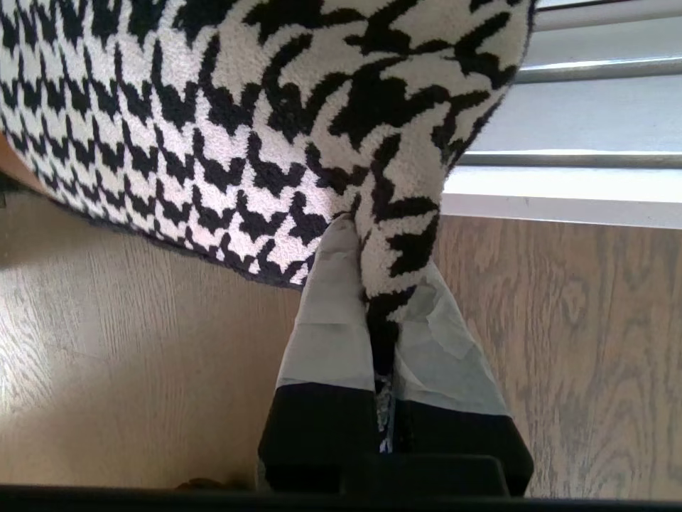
what depth is the cushion near (x=224, y=107) at
A rough figure will do.

13 centimetres

What's the depth of point (x=582, y=466) in this frame? A rough figure will do.

35 centimetres

Please tell me the depth of point (x=646, y=404) as seen from the camera. A rough figure will do.

32 centimetres

ok so point (x=531, y=408) and point (x=174, y=463), which one is further away from the camera in this shot

point (x=174, y=463)

